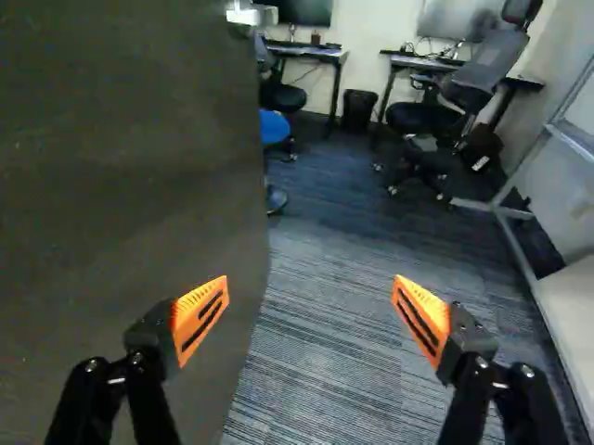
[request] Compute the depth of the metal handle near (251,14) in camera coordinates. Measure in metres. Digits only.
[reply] 0.366
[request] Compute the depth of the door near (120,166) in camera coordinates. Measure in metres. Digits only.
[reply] 0.217
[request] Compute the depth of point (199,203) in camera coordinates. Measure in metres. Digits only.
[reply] 0.372
